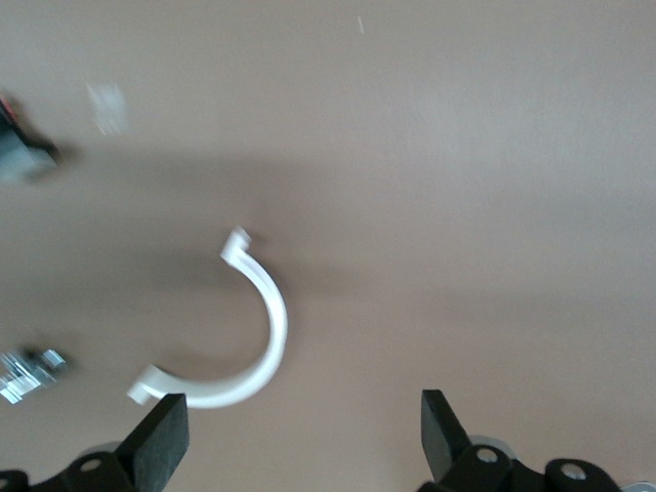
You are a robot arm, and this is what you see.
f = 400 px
How far is pixel column 85, row 459 from me, looking through this camera? Report lengths in metres. Reply in plain English.
=> Depth: 0.104 meters.
what depth is pixel column 337, row 165 at
Report lengths in metres. Reply in plain English.
=> I'd say 0.340 meters.
Let me know the depth of pixel column 22, row 278. Report lengths in metres. Reply in plain English.
=> I'd say 0.363 meters.
In this picture, how far from the camera is pixel column 265, row 424? Report lengths in metres. Reply in plain English.
=> It's 0.407 meters away.
Can you estimate how far pixel column 337, row 165 is from pixel column 117, row 339? Report lengths in metres. Reply in plain English.
=> About 0.267 meters.
